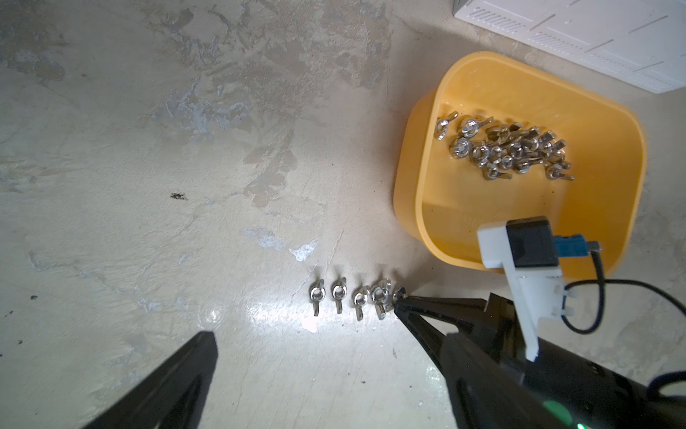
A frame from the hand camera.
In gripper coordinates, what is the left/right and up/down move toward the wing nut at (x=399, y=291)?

right: 2.9 inches; down: 4.2 inches

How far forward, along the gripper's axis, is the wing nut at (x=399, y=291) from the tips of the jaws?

about 5.2 inches

